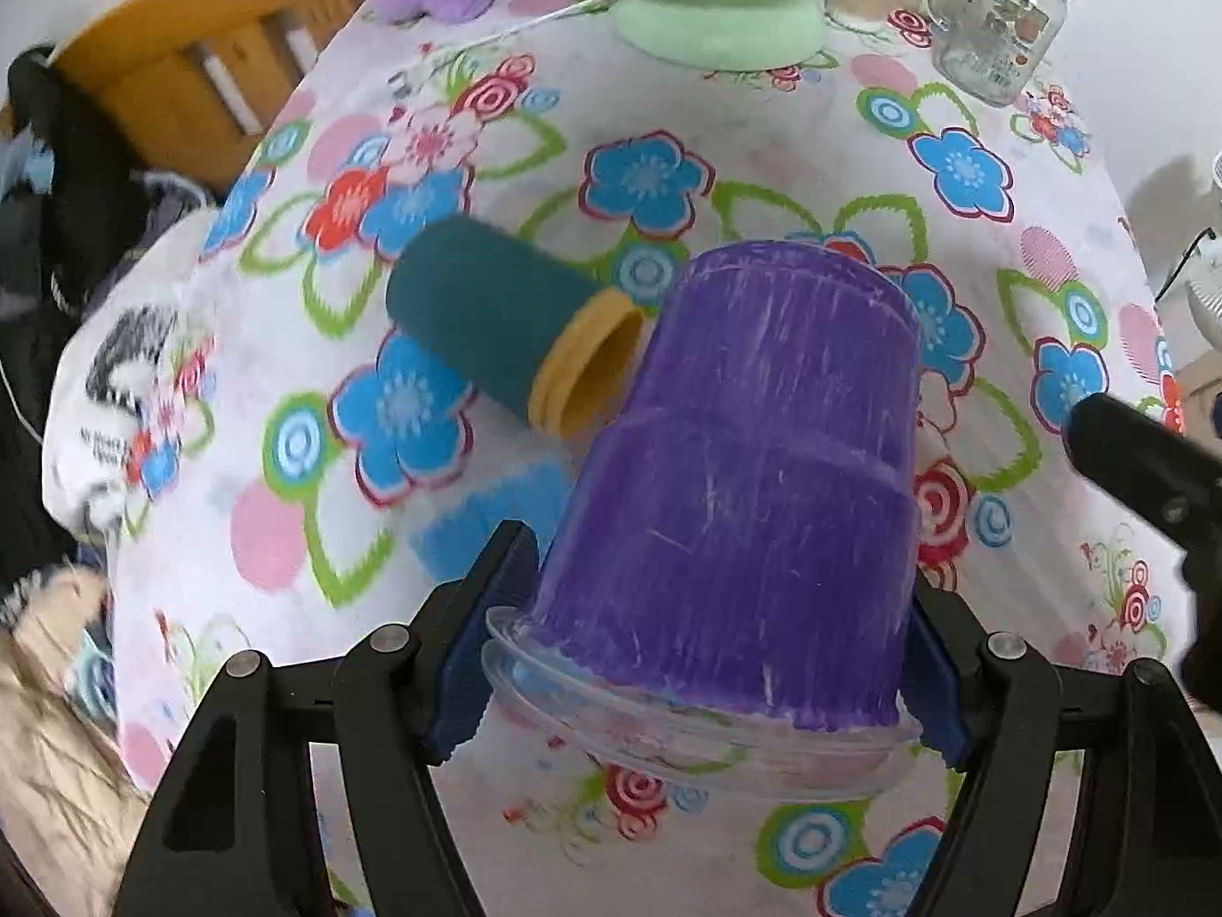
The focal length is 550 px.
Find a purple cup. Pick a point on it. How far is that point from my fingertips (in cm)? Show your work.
Where the fingertips would meet: at (692, 528), depth ~ 13.1 cm
Purple cup: at (730, 563), depth ~ 6.5 cm
Ahead = object depth - fingertip depth = 6.5 - 13.1 = -6.6 cm
Right of the fingertips ~ 0.5 cm
Down from the fingertips ~ -1.3 cm
Distance = sqrt(ahead**2 + right**2 + down**2) = sqrt((-6.6)**2 + 0.5**2 + (-1.3)**2) = 6.7 cm
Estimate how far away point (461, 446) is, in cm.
23.4
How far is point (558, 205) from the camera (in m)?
0.285
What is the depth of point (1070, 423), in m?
0.097
